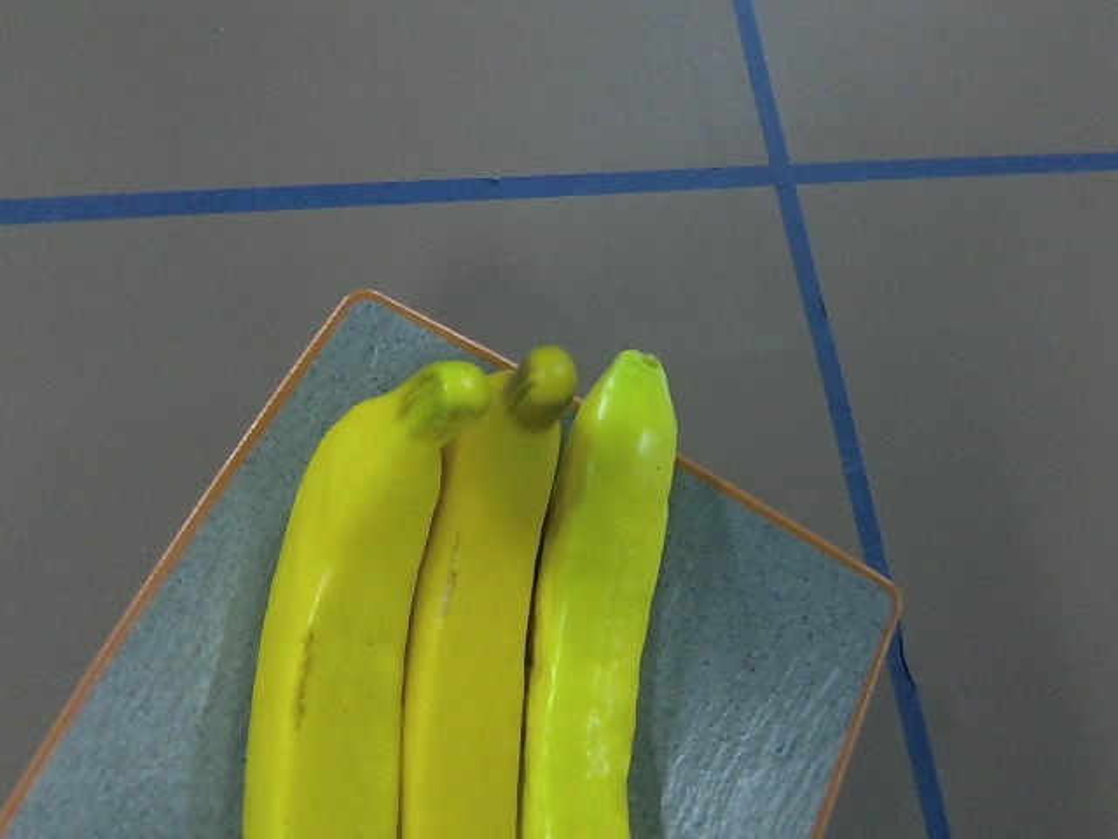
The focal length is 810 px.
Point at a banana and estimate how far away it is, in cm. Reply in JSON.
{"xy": [324, 726], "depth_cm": 20.9}
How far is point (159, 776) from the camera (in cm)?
22.4
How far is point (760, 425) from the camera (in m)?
0.345
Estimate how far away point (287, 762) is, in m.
0.207
